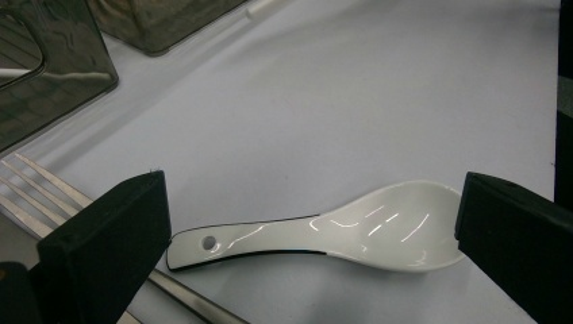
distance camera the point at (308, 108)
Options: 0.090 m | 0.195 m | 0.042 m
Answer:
0.195 m
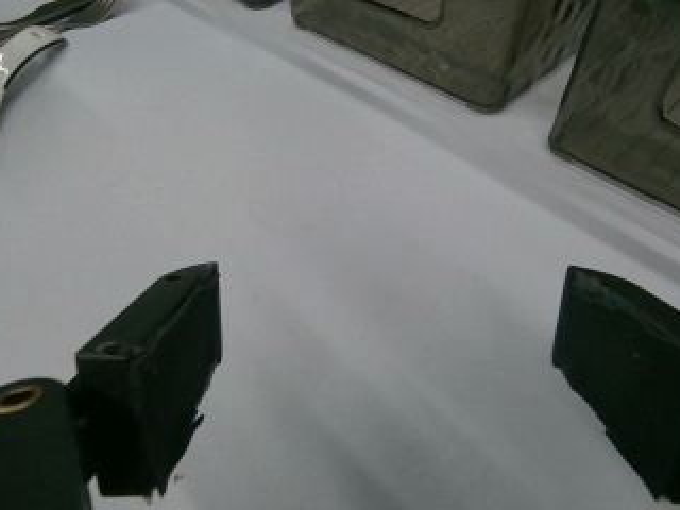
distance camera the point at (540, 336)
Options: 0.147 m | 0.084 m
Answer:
0.147 m
